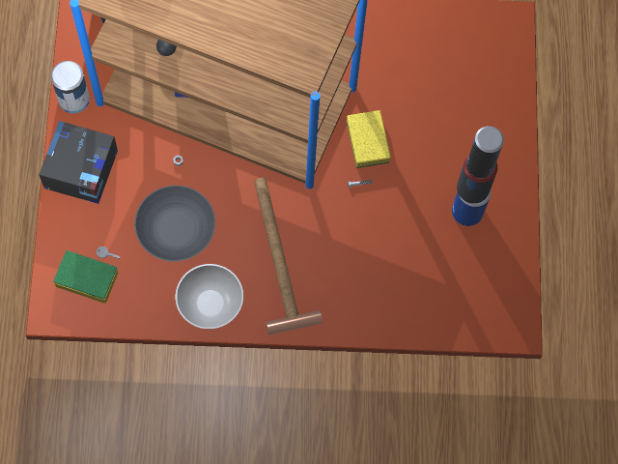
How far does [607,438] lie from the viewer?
11.945 feet

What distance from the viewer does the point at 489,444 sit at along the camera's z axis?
3629mm

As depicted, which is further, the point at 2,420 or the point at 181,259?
the point at 2,420

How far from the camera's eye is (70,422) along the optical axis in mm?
3623

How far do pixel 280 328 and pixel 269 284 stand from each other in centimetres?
10.4

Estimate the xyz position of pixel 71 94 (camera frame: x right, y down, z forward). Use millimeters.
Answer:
(-486, -282, 3066)

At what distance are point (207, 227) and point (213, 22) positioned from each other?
1.603ft

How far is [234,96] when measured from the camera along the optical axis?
9.609 ft

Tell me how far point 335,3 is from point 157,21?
32.9cm

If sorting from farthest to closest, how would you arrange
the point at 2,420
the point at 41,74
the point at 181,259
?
the point at 41,74
the point at 2,420
the point at 181,259

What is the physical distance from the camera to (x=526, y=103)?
318.9 cm

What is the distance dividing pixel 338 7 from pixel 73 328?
2.746 feet

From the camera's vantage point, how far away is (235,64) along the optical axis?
2.719m

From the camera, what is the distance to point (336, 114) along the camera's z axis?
10.339 ft

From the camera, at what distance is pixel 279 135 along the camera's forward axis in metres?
3.132

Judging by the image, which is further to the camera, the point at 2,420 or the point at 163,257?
the point at 2,420

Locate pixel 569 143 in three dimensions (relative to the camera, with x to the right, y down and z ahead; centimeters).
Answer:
(67.9, -23.1, 390.4)
